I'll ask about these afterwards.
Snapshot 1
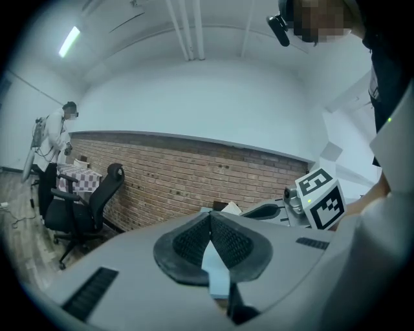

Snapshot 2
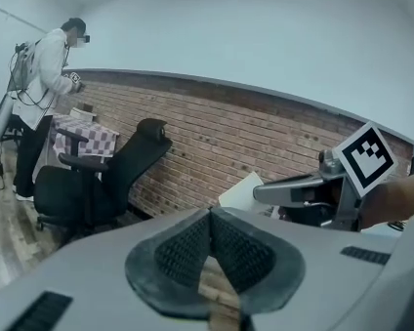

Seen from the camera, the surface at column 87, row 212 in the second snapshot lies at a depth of 25.3 inches.
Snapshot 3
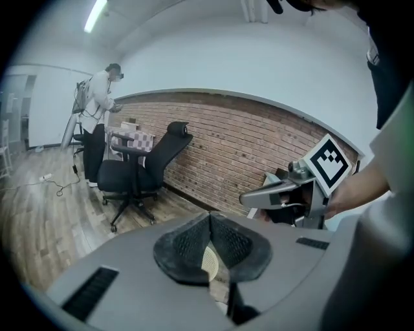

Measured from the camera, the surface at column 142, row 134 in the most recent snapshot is 46.2 inches away.
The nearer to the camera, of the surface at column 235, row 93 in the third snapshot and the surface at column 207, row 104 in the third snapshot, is the surface at column 235, row 93 in the third snapshot.
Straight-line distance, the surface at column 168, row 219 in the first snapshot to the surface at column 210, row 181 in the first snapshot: 24.3 inches.
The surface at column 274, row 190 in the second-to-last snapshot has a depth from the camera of 8.0 inches.
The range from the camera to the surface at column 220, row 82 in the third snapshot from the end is 39.0 inches.
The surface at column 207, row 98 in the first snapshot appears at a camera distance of 38.0 inches.
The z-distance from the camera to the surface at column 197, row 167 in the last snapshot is 47.8 inches.
